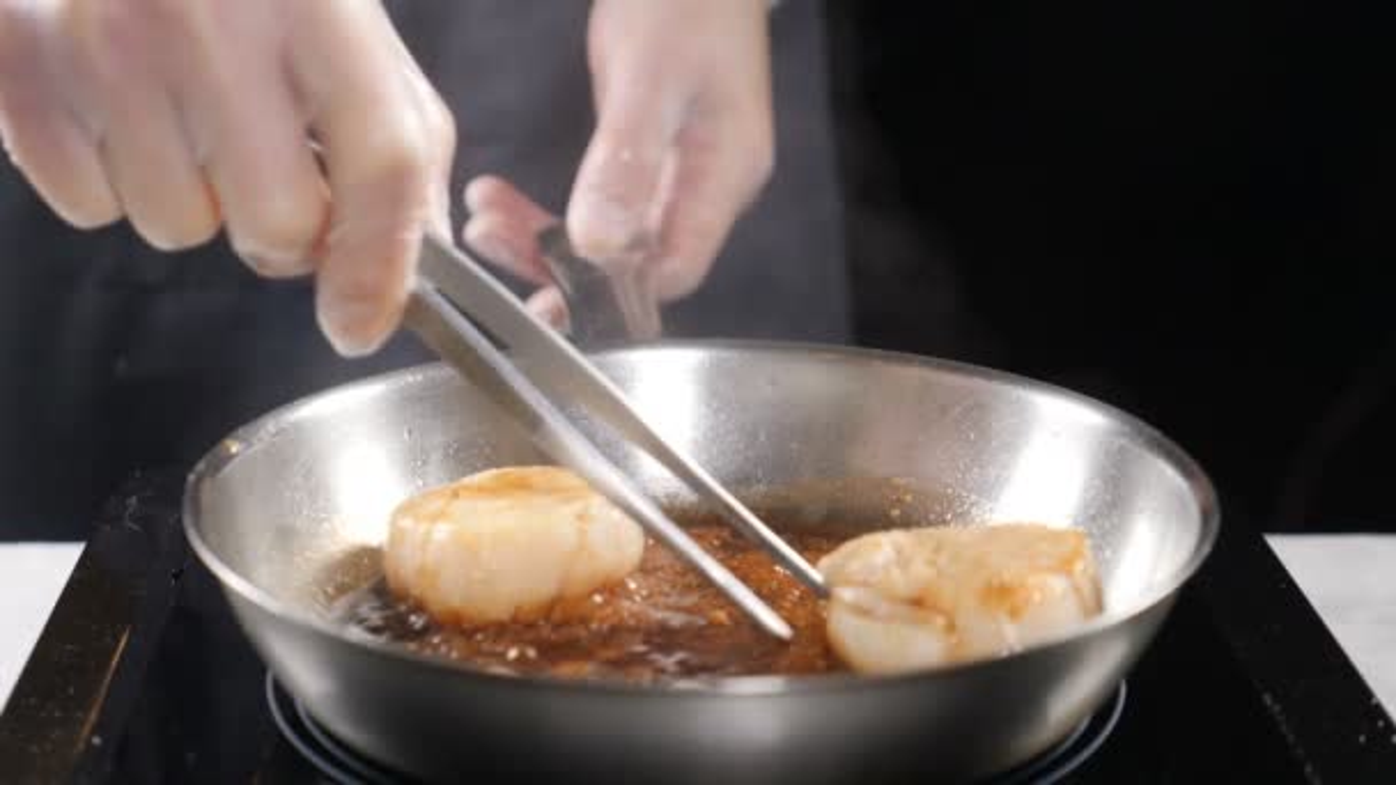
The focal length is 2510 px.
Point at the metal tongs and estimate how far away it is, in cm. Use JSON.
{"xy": [593, 391], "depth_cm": 50.9}
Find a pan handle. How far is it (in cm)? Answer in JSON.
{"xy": [600, 297], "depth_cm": 61.8}
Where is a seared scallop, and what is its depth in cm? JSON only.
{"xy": [956, 593], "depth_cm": 46.6}
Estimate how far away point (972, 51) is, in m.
0.71
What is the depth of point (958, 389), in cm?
56.2
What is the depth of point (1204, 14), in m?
0.71
